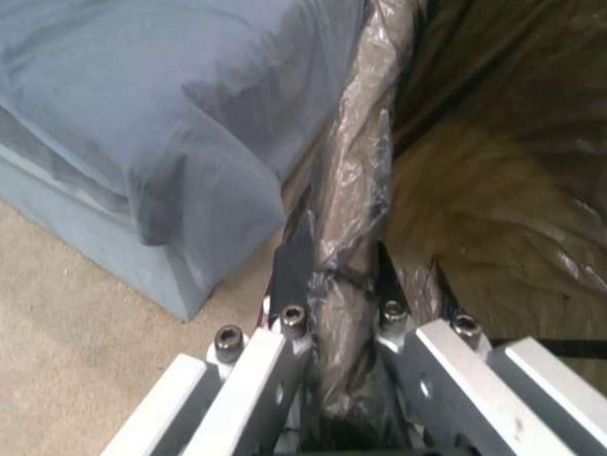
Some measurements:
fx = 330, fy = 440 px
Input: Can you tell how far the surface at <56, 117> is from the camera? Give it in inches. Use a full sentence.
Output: The surface at <56, 117> appears at a camera distance of 13.9 inches.
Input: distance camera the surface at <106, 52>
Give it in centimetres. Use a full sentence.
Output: The estimated depth of the surface at <106, 52> from the camera is 41.6 centimetres.
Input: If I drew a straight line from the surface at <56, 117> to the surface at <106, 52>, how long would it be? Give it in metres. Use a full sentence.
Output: The surface at <106, 52> lies at a distance from the surface at <56, 117> of about 0.100 metres.
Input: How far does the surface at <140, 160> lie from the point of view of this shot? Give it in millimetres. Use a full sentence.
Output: From where the picture was taken, the surface at <140, 160> is about 331 millimetres away.
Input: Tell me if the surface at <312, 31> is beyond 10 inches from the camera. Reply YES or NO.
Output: YES
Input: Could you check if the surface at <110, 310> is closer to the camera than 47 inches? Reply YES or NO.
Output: YES
